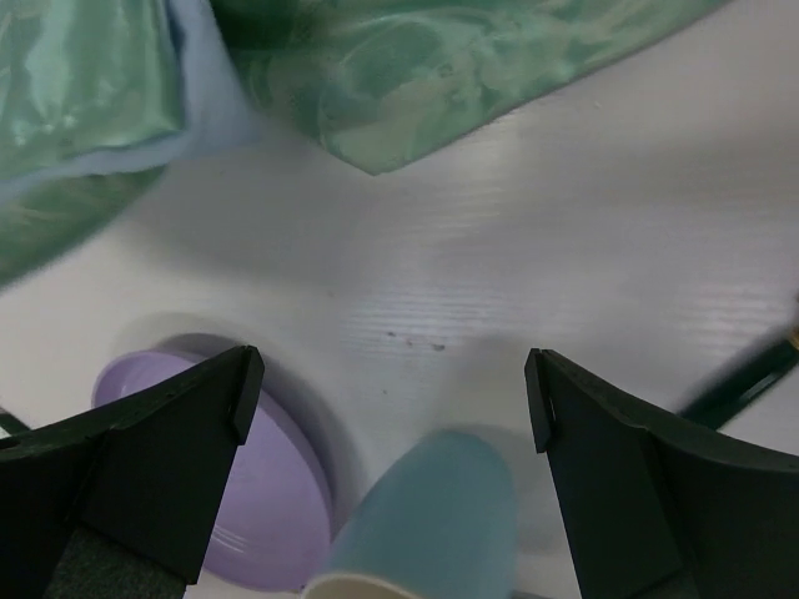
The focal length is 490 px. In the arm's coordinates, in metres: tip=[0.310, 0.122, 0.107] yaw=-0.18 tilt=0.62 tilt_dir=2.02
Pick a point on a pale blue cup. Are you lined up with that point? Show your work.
Pale blue cup: pixel (431, 533)
Going straight down, the gripper lands at: (473, 272)
Error right in the picture ≈ 0.008 m (measured parallel to the ground, though from here the point appears left of the landing spot)
Error up in the picture ≈ -0.087 m
Picture right, in the arm's axes = (cos(yaw), sin(yaw)) = (cos(-0.18), sin(-0.18)) = (0.984, -0.179)
Picture up, in the arm's axes = (-sin(yaw), cos(yaw)) = (0.179, 0.984)
Move = error right · picture right + error up · picture up = 0.008 · (0.984, -0.179) + (-0.087) · (0.179, 0.984) = (-0.008, -0.087) m
New position = tip + move = (0.310, 0.122) + (-0.008, -0.087) = (0.302, 0.035) m
Distance to move = √((-0.008)² + (-0.087)²) = 0.087 m
Lined up (within 0.02 m)? 0.087 ≥ 0.02, so no
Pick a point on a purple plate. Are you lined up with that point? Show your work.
Purple plate: pixel (270, 539)
Going straight down, the gripper lands at: (473, 272)
Error right in the picture ≈ -0.139 m
Error up in the picture ≈ -0.223 m
Picture right, in the arm's axes = (cos(yaw), sin(yaw)) = (cos(-0.18), sin(-0.18)) = (0.984, -0.179)
Picture up, in the arm's axes = (-sin(yaw), cos(yaw)) = (0.179, 0.984)
Move = error right · picture right + error up · picture up = -0.139 · (0.984, -0.179) + (-0.223) · (0.179, 0.984) = (-0.177, -0.195) m
New position = tip + move = (0.310, 0.122) + (-0.177, -0.195) = (0.133, -0.073) m
Distance to move = √((-0.177)² + (-0.195)²) = 0.263 m
Lined up (within 0.02 m)? 0.263 ≥ 0.02, so no
